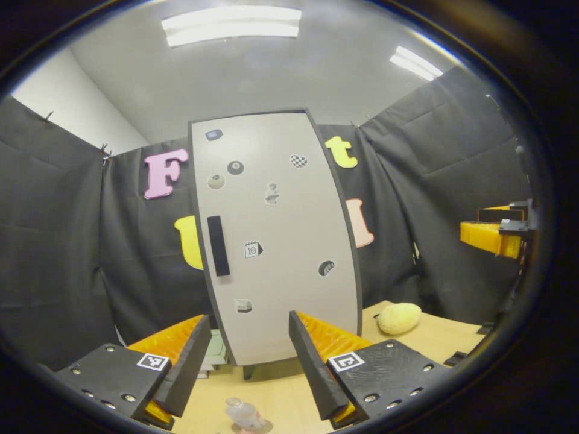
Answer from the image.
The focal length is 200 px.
The nearer to the camera, of the spot at 136,336 and the grey sticker-dotted cabinet door at 281,241, is the grey sticker-dotted cabinet door at 281,241.
Measured from the camera, the farther of the spot at 107,293 and the spot at 357,176 is the spot at 357,176.
The spot at 348,106 and the spot at 110,205 sit about 3202 millimeters from each other.
Measured from the camera, the spot at 302,94 sits behind the spot at 163,290 by 1310 millimeters.
